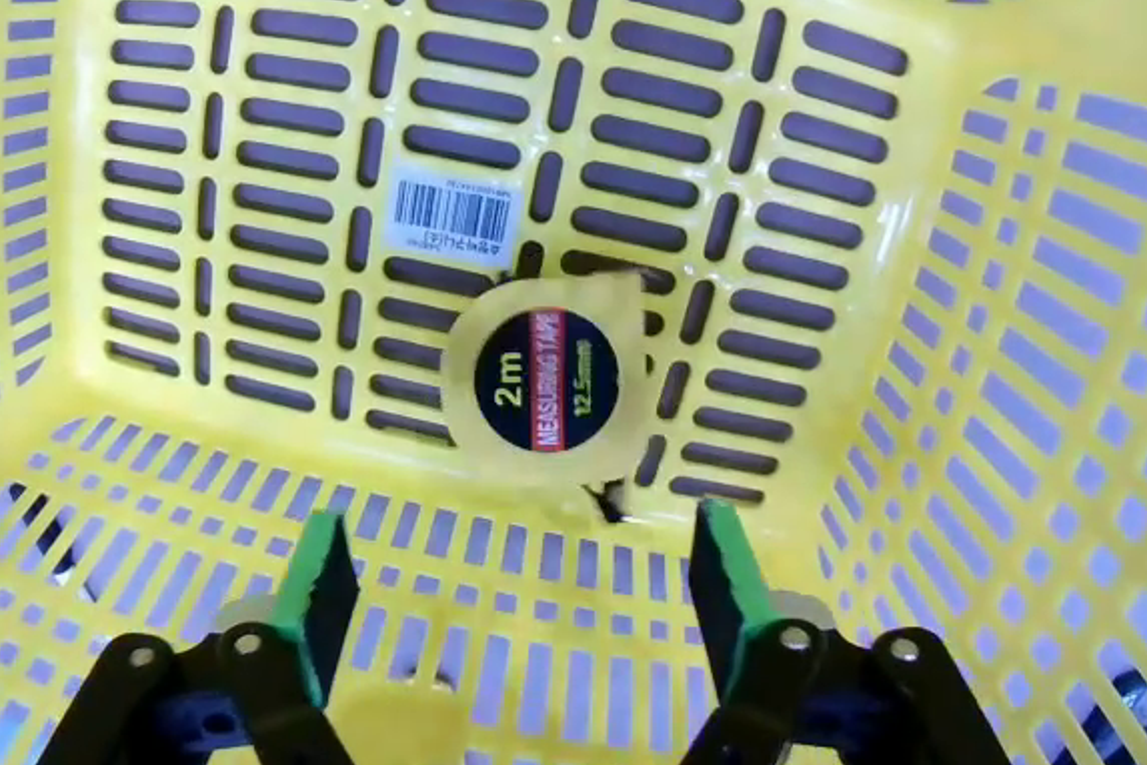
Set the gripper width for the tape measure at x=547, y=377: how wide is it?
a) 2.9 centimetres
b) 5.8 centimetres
b
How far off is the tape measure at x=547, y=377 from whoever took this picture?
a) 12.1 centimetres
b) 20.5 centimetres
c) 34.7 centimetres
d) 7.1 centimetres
b
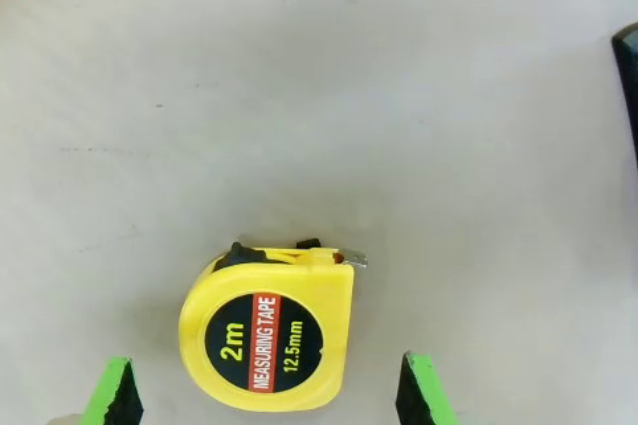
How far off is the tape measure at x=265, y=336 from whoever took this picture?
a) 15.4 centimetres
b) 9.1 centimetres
a
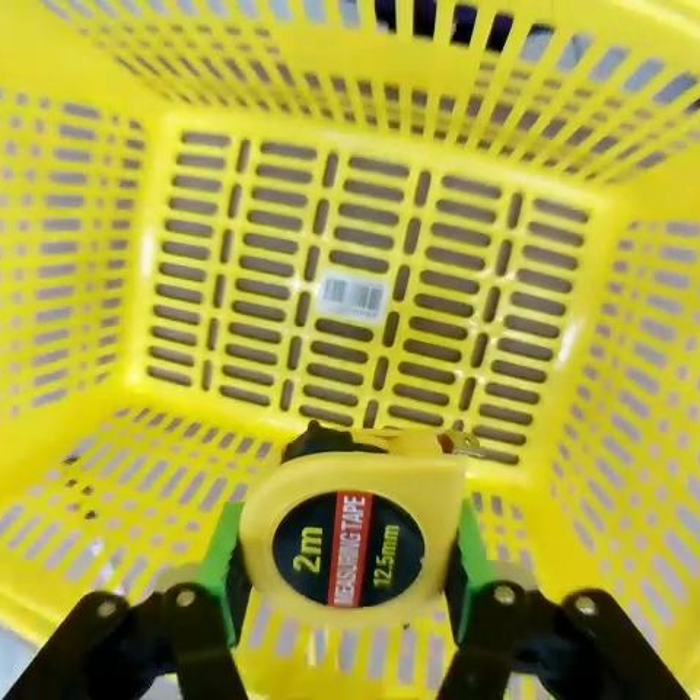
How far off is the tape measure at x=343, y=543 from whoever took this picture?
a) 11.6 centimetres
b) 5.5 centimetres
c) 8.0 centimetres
a
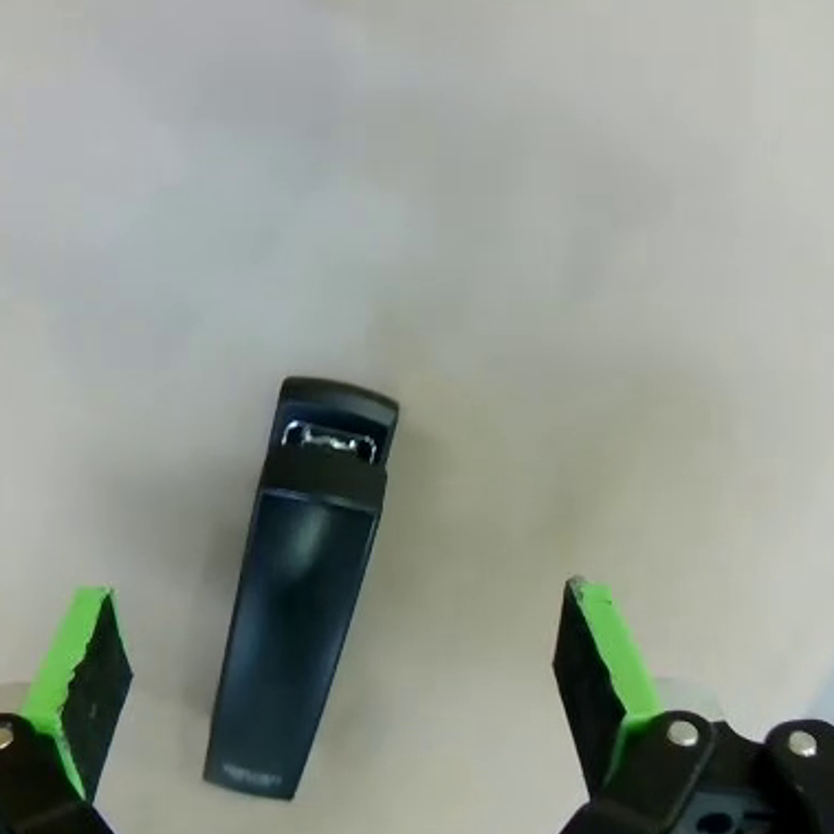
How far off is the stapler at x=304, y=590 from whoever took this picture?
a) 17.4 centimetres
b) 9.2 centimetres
a
